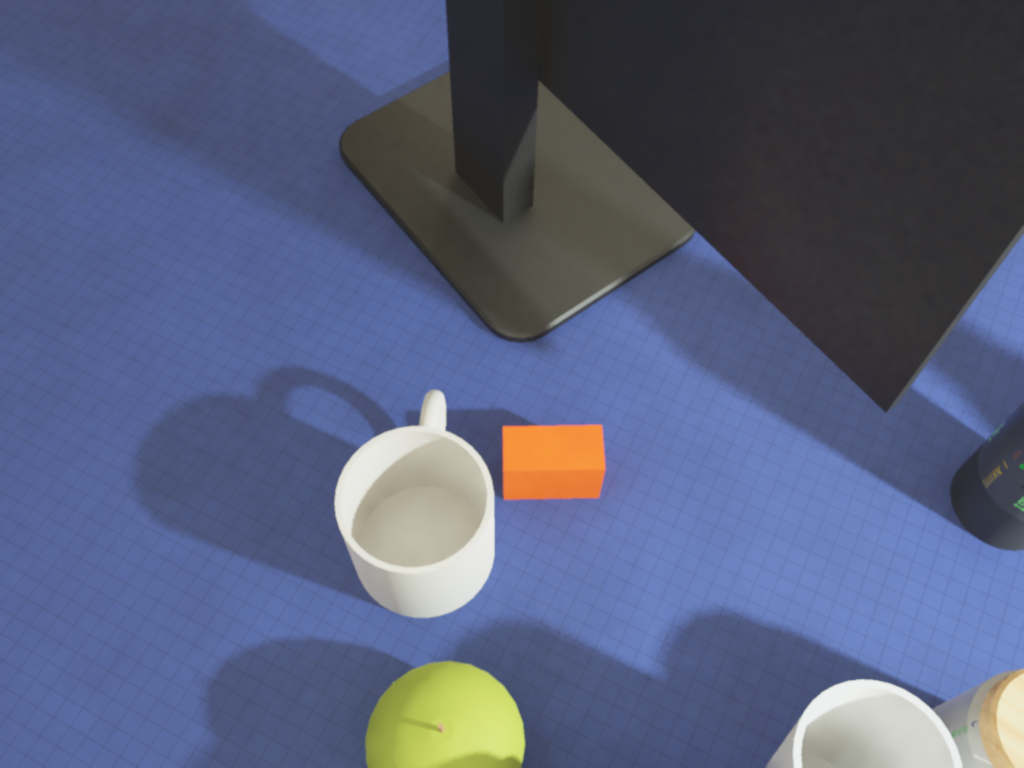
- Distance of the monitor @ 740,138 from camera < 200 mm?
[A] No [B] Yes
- [A] No
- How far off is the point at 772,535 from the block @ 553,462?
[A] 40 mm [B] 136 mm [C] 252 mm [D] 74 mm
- [B] 136 mm
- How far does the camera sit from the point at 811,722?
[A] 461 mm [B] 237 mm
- [A] 461 mm
